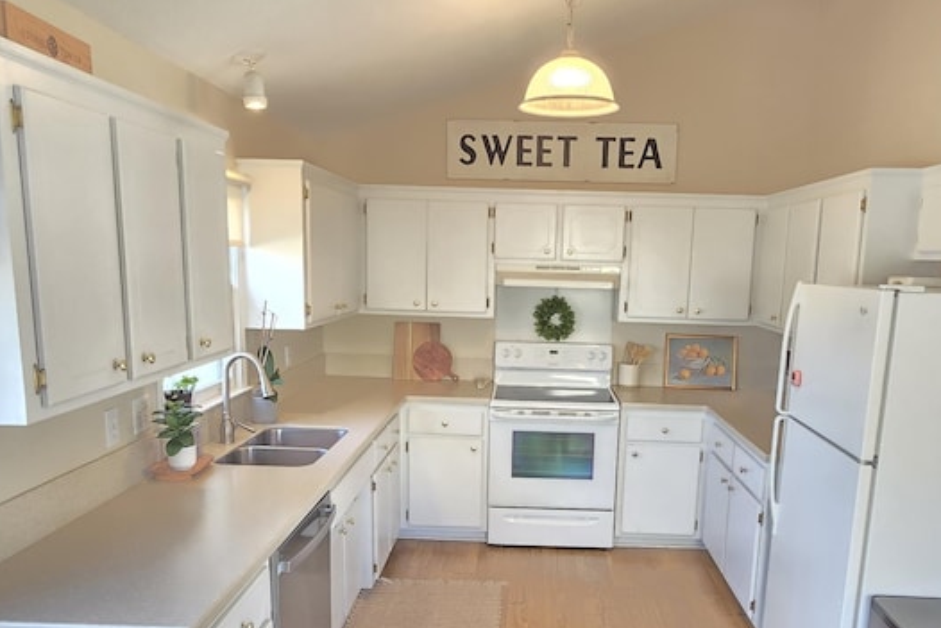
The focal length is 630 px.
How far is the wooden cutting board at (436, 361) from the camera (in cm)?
426.2
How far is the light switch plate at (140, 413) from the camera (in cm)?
223.6
